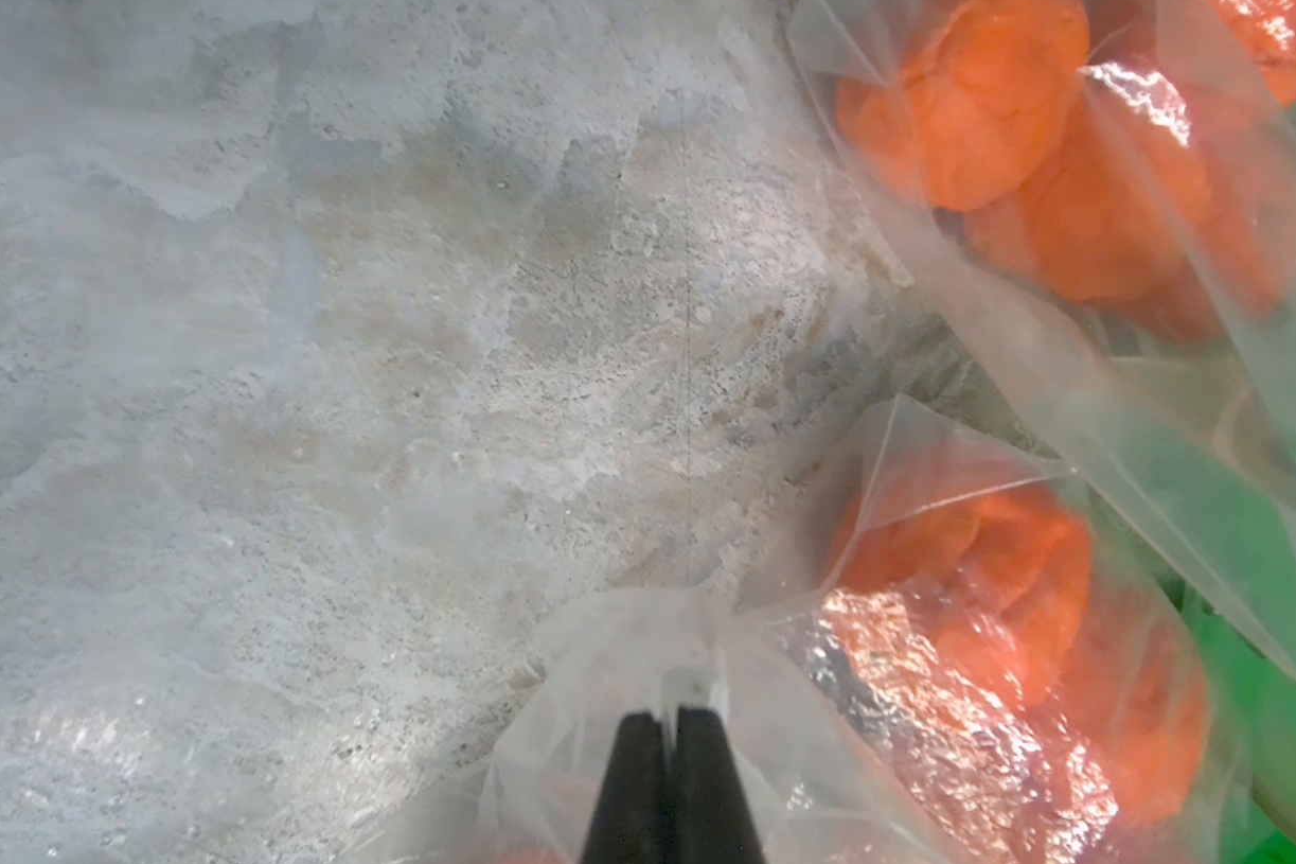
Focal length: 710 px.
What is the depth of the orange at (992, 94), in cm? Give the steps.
Actual size ≈ 4.9 cm
Edges: (913, 29), (1054, 145)
Apparent size = √((1054 − 913)² + (145 − 29)²) = 183 px
Depth = focal length × actual size / apparent size = 710 × 4.9 / 183 = 19.0 cm
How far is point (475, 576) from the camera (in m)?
0.20
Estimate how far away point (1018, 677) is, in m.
0.19
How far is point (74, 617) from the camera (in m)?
0.17
